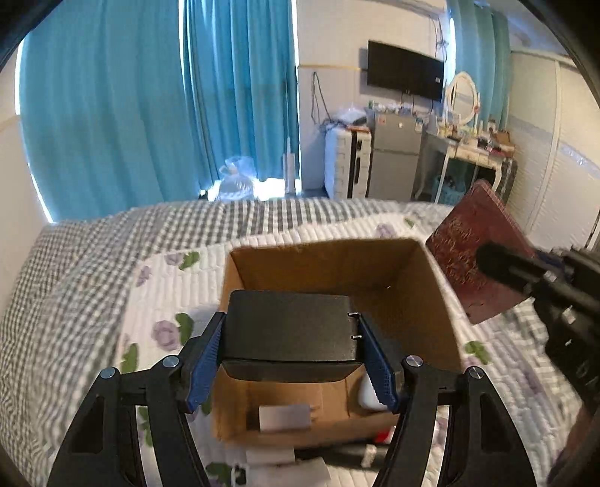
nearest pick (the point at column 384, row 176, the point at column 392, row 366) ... the point at column 392, row 366
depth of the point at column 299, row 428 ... 17 centimetres
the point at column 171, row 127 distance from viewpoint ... 129 centimetres
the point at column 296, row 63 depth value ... 135 centimetres
